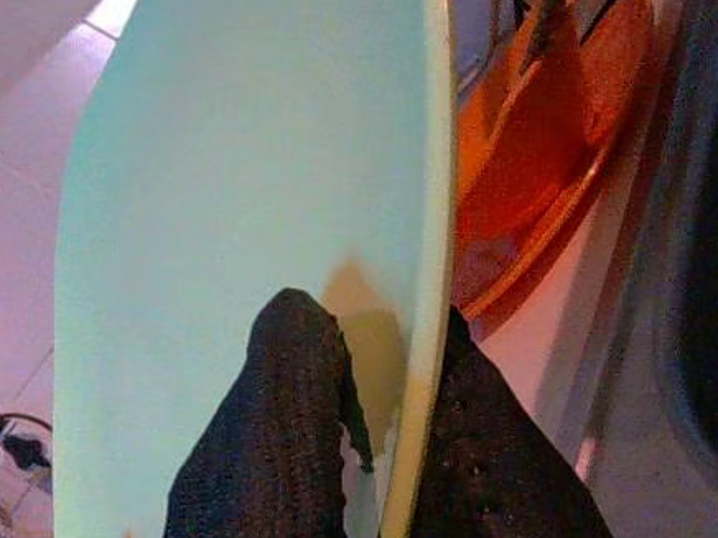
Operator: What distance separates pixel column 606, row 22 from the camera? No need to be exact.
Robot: Approximately 42 centimetres.
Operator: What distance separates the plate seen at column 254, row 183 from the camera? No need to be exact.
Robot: Approximately 14 centimetres.
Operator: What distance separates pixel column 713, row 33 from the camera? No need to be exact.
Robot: Approximately 32 centimetres.
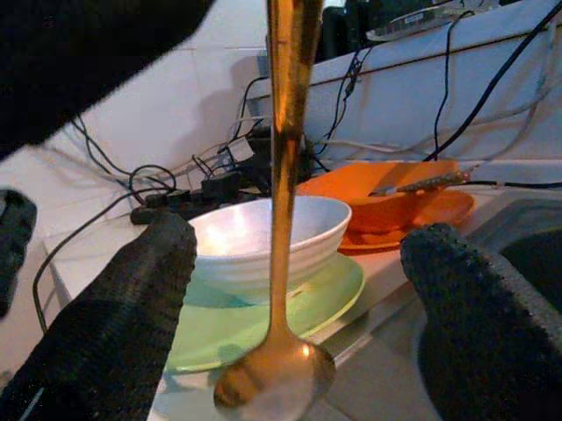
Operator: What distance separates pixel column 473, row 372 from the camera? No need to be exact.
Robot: Approximately 7 centimetres.
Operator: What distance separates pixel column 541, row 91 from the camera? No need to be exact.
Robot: Approximately 42 centimetres.
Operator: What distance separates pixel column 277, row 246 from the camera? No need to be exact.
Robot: Approximately 10 centimetres.
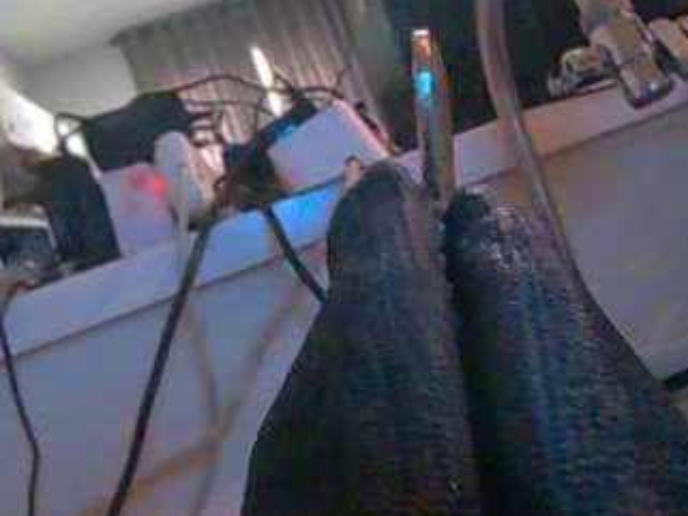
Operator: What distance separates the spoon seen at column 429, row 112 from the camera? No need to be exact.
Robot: Approximately 11 centimetres.
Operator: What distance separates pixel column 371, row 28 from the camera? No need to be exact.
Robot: Approximately 72 centimetres.
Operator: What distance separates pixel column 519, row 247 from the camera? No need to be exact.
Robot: Approximately 8 centimetres.
